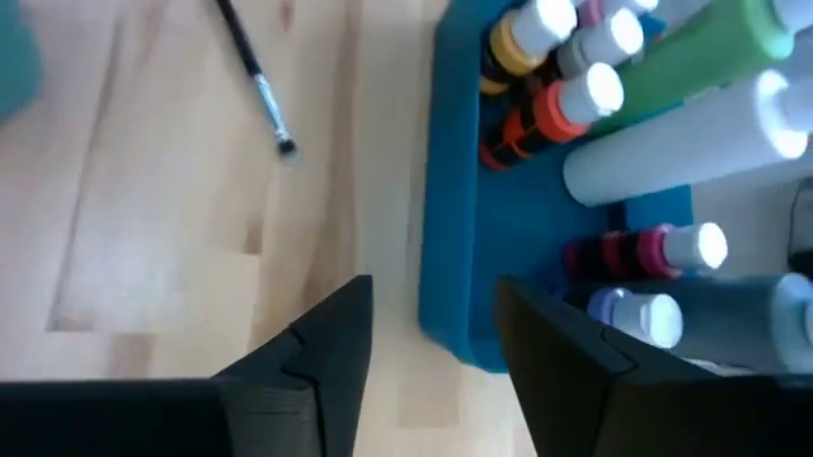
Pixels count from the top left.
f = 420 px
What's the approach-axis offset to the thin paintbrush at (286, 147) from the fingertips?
About 14.3cm.
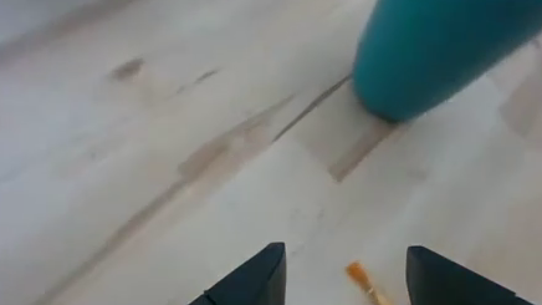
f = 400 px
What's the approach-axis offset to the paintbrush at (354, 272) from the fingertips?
About 9.5cm.
